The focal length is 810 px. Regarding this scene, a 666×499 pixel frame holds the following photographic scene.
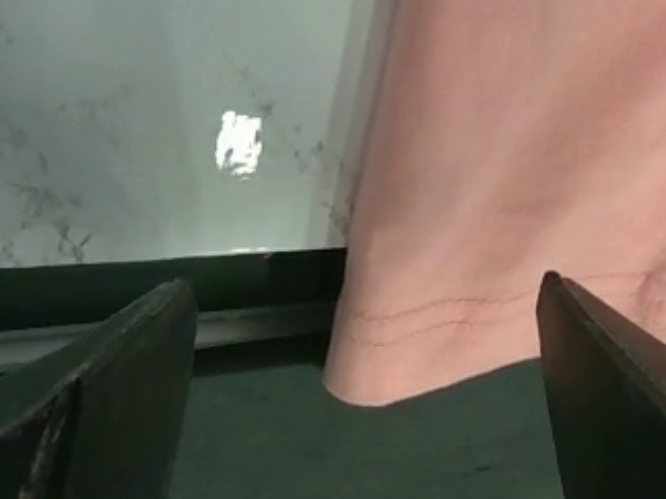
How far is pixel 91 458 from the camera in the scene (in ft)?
0.33

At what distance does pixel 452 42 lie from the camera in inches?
5.87

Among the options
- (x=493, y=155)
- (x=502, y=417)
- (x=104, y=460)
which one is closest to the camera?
(x=104, y=460)

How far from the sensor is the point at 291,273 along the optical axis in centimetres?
17.5

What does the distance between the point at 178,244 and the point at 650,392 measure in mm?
96

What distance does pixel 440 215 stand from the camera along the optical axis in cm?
16.7

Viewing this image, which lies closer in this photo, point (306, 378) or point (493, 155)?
point (493, 155)

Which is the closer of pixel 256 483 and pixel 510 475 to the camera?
pixel 256 483

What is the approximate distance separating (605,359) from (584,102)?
0.08m

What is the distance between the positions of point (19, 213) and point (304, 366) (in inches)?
2.91

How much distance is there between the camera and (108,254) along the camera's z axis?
0.15m

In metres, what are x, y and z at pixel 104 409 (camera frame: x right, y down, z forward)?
(-0.028, 0.020, 0.103)

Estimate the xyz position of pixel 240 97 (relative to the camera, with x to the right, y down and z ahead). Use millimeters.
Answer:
(-17, -27, 145)

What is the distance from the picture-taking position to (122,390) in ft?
0.36

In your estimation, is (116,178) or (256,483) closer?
(116,178)

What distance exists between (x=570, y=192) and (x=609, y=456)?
0.09 m

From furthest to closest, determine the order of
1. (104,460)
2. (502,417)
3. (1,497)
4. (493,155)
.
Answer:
(502,417) > (493,155) > (104,460) > (1,497)

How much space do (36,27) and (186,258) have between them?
0.05 m

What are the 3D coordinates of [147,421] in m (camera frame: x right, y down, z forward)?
(-0.027, 0.025, 0.122)

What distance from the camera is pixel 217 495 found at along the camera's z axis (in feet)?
0.66

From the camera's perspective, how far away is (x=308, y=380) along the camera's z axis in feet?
0.63

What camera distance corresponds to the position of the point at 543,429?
9.33 inches

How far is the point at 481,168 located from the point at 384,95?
0.03 meters
